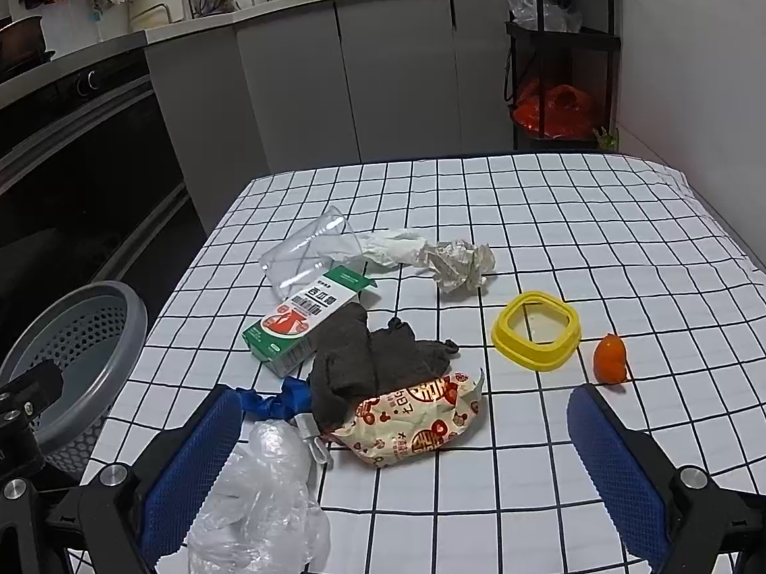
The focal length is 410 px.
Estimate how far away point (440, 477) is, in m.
0.246
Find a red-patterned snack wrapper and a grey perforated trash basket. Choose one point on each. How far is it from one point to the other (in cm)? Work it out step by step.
Red-patterned snack wrapper: pixel (415, 420), depth: about 25.5 cm
Grey perforated trash basket: pixel (93, 331), depth: about 46.8 cm
Difference across the image: about 47.1 cm
Depth difference = 46.8 - 25.5 = 21.3 cm
Straight-line distance = sqrt(difference across the image^2 + depth difference^2) = sqrt(47.1^2 + 21.3^2) = 51.7 cm
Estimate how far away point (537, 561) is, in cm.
19.1
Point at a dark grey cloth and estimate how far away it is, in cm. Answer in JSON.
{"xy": [360, 364], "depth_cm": 28.9}
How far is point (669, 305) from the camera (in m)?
0.333
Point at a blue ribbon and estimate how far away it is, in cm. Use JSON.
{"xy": [294, 399], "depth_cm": 27.3}
